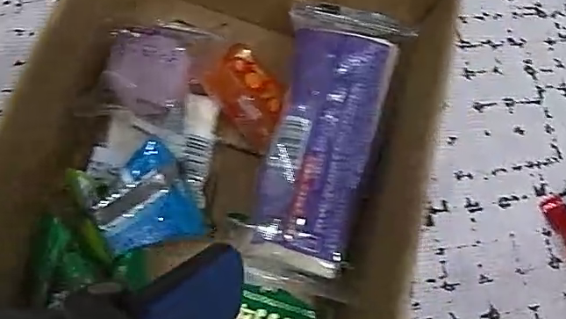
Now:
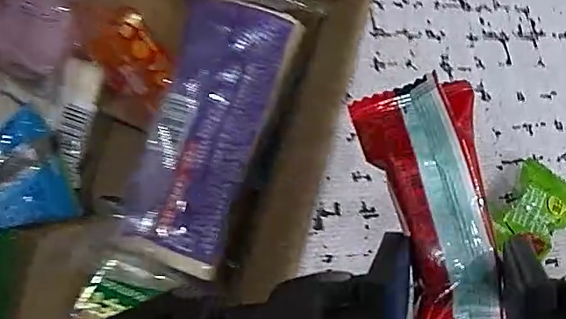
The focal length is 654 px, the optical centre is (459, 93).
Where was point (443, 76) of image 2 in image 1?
[528, 79]
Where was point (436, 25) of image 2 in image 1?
[516, 33]
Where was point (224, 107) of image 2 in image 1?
[335, 124]
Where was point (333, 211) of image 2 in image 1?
[441, 208]
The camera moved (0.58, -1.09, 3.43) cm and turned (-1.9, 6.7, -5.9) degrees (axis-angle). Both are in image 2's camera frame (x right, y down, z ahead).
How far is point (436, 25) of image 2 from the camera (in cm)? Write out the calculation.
In image 1: (516, 33)
Lens distortion: small
Corrected for the turn = (516, 33) rotated by (1.9, -6.7, 5.9) degrees = (447, 14)
Parallax in x = 447 - 436 = 11 px
Pixels from centre = 447 - 459 = -12 px
Depth = (focal length * move right - pixels from centre * move ahead) / parallax = (654 * 0.58 - (-12) * 3.43) / 11 = (379.32 - (-41.16)) / 11 = 420.48 / 11 = 38.2 cm
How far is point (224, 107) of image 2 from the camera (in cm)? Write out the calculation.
In image 1: (335, 124)
Lens distortion: too large to triangulate
Estimated depth ~ 23.6 cm
